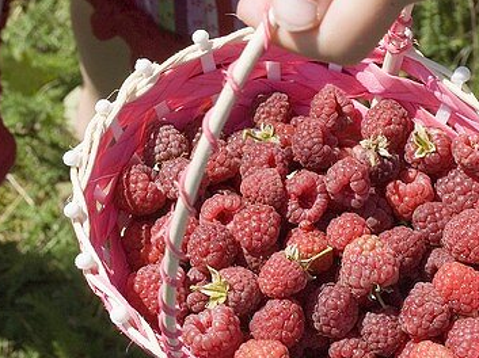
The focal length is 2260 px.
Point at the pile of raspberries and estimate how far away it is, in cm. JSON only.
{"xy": [329, 255], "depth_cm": 75.4}
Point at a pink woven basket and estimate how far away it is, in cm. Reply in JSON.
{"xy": [231, 106], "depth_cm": 68.6}
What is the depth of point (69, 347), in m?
0.96
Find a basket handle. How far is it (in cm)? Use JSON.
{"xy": [212, 140], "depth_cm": 65.8}
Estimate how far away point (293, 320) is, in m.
0.73
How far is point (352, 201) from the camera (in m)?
0.76
